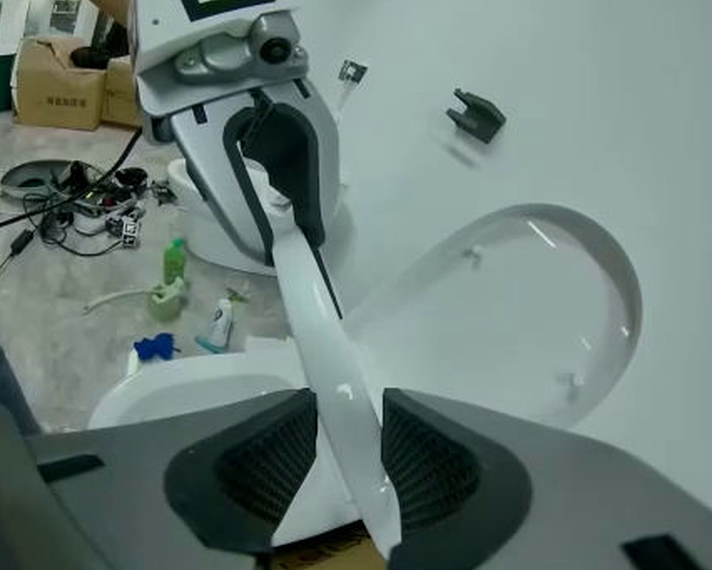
Query: Compared with the point at (x=178, y=264), is the point at (x=467, y=243) closer to the camera?
[1] Yes [2] No
Result: [1] Yes
Query: Compared with the point at (x=503, y=154), is the point at (x=345, y=107) closer to the camera?
[1] No [2] Yes
Result: [1] No
Query: Compared with the point at (x=420, y=271), is the point at (x=539, y=259) closer to the camera?
[1] No [2] Yes
Result: [2] Yes
